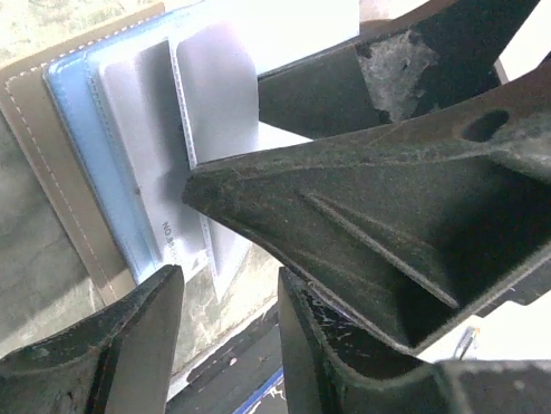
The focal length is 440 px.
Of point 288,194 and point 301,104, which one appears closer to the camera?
point 288,194

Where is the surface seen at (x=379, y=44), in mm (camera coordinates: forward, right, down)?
(150, 35, -54)

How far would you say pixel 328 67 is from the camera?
0.518ft

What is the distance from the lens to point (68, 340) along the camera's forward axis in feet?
0.26

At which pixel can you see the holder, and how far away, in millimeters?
(57, 176), 130 millimeters

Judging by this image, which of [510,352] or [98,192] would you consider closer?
[98,192]

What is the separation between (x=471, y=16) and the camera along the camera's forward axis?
14.1 cm

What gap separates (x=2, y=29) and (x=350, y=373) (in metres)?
0.12

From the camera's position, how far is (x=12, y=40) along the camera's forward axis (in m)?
0.11

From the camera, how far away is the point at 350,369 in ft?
0.22

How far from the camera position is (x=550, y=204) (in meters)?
0.09

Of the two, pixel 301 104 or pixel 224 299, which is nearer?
pixel 301 104

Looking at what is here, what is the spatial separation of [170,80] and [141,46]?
0.045ft

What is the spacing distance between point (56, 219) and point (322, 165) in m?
0.09

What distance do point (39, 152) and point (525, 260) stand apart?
127mm

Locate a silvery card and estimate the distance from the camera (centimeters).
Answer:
[214, 88], 14.1 centimeters

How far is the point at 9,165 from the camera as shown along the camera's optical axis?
0.12 metres

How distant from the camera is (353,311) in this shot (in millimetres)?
124

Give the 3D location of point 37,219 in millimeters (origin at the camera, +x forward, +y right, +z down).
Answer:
(128, -73, 4)
